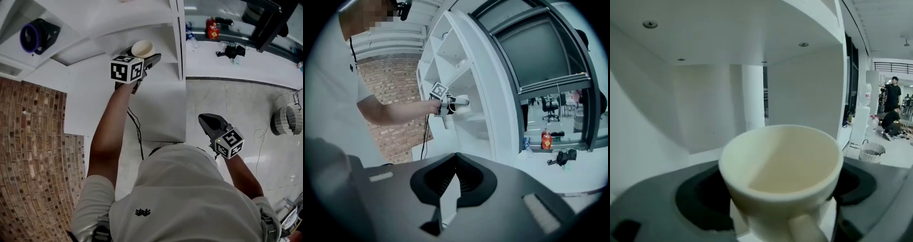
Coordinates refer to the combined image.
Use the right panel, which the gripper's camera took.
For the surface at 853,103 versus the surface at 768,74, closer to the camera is the surface at 768,74.
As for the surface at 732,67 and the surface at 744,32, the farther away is the surface at 732,67.
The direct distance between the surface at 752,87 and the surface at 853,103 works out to 3.254 m.
